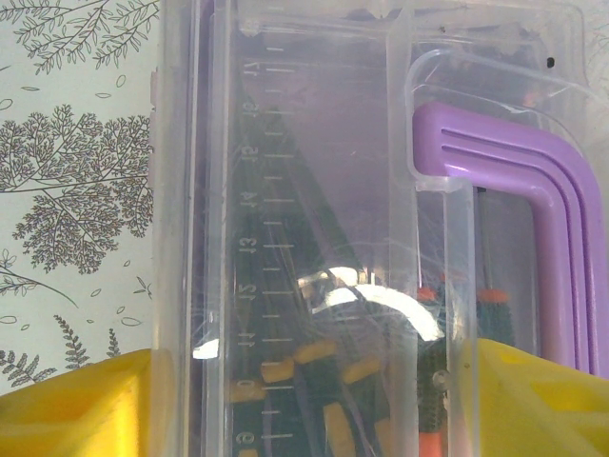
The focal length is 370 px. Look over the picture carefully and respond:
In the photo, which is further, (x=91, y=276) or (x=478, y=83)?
(x=478, y=83)

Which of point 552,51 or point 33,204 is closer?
point 33,204

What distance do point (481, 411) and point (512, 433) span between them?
0.040ft

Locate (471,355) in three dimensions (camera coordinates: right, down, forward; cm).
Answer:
(4.0, 3.1, 9.0)

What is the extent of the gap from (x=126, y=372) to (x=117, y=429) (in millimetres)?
11

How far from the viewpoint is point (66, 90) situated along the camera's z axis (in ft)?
0.649

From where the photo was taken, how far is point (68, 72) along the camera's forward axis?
0.652 ft

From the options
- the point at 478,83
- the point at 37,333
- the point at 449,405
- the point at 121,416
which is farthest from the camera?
the point at 478,83

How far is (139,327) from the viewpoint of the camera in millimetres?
195

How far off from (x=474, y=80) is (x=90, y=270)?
0.248 m

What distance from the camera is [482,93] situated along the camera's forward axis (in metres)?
0.229

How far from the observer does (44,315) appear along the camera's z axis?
190mm

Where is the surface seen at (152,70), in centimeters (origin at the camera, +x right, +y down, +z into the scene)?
(-8.6, -8.8, 20.4)

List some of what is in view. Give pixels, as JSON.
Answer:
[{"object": "clear ruler-marked lid", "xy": [314, 190]}, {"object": "purple handle", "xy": [533, 200]}]

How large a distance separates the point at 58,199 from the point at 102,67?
76 millimetres

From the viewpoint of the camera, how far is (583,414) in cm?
6.1

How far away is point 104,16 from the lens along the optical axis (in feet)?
0.666

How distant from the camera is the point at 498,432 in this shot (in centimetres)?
7.8
